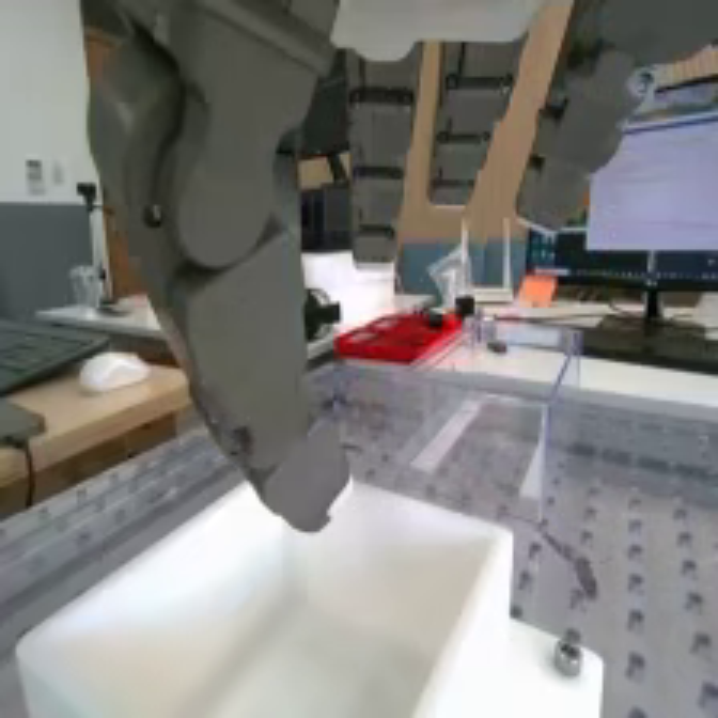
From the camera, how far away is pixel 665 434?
14.66 inches

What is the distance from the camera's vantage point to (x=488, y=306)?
1.335 metres

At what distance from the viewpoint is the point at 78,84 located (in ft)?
12.365

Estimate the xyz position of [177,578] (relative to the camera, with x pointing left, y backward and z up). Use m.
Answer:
(0.061, -0.144, -0.055)

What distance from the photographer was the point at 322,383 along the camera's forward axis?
21.18 inches

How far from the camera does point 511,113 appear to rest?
265.3cm

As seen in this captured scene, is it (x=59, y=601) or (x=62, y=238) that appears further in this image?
(x=62, y=238)

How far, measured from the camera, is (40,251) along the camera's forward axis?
3167mm

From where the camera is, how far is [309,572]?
0.595ft

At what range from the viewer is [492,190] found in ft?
9.042

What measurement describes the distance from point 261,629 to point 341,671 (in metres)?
0.034

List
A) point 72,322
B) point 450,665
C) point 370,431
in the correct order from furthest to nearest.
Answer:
point 72,322, point 370,431, point 450,665

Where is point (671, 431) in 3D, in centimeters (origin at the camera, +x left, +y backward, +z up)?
(-26.7, -37.8, -4.8)

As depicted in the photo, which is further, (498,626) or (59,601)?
(59,601)

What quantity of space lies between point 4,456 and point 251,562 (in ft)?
1.422

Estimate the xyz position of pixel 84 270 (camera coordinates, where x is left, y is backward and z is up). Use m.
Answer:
(0.917, -1.435, 0.216)

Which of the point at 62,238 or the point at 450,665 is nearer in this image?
the point at 450,665

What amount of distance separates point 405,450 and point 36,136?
14.558 feet

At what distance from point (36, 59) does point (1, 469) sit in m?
4.281

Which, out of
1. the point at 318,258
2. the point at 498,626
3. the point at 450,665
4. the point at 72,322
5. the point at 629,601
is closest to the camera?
the point at 450,665

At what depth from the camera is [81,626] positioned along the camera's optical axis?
0.395 feet

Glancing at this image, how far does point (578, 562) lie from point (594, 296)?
126.8 cm

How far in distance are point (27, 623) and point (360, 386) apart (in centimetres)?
34.5
